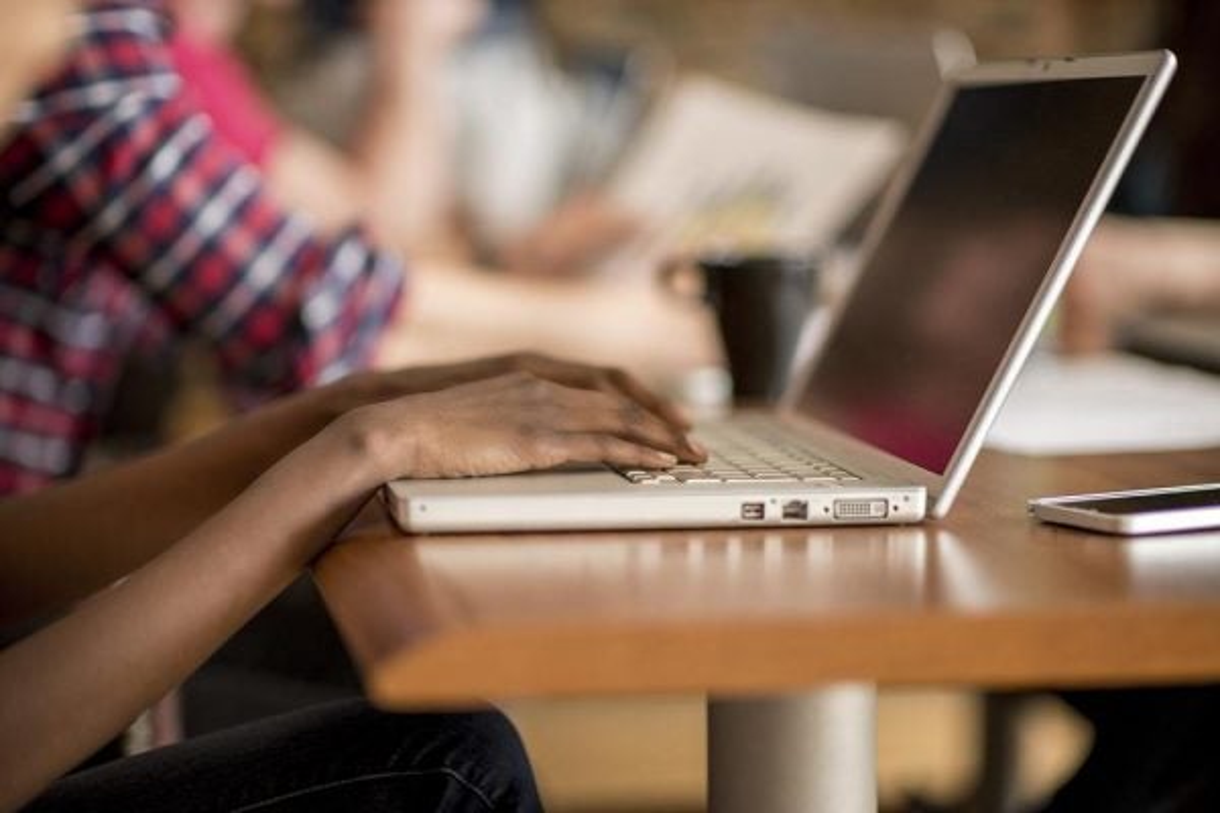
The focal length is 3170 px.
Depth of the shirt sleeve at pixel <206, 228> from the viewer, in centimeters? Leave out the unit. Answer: 213.0
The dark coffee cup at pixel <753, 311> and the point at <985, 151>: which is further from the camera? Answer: dark coffee cup at pixel <753, 311>
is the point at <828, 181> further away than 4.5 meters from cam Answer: no
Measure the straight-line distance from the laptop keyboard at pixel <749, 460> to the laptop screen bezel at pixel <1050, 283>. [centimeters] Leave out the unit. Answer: 18.4
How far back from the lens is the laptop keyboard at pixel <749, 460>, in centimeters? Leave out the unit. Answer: 153.3
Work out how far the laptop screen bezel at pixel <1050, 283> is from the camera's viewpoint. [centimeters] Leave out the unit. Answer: 143.3
